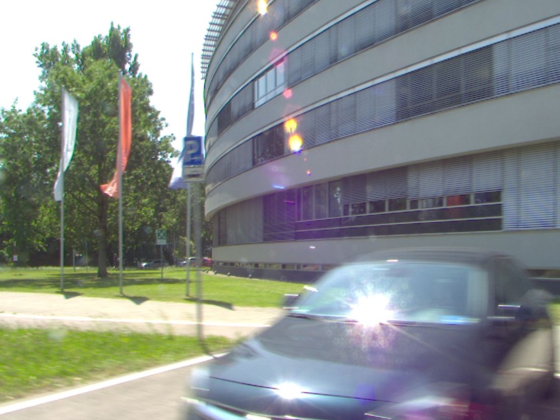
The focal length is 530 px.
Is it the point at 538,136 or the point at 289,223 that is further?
the point at 289,223

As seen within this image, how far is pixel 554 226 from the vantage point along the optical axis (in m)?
16.1

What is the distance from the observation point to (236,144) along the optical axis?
114ft

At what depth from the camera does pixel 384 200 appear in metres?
21.9

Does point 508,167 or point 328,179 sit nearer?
point 508,167

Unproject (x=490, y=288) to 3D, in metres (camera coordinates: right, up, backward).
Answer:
(1.43, -0.51, -3.48)

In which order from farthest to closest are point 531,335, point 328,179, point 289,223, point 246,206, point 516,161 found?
point 246,206
point 289,223
point 328,179
point 516,161
point 531,335

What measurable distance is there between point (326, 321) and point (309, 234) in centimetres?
2347

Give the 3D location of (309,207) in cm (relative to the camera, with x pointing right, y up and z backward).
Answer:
(159, 12, -2770)

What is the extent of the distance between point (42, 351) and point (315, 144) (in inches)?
763

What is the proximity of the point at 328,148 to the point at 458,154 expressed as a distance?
735 cm

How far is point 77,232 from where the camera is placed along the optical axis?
36972mm

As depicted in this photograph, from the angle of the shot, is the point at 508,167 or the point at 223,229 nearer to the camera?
the point at 508,167

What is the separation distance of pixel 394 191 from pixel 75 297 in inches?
487

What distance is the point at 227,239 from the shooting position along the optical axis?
3982 cm

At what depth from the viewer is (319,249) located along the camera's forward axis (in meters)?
25.9

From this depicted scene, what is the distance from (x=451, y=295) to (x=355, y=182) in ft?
60.8

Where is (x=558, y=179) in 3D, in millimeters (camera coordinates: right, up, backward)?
(8686, 932, -16068)

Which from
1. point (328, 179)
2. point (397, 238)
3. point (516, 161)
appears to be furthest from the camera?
point (328, 179)

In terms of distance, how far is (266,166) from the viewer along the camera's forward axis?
29953mm

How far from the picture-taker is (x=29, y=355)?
24.3ft

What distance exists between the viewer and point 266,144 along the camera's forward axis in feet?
99.5

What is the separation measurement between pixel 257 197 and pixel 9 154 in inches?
499
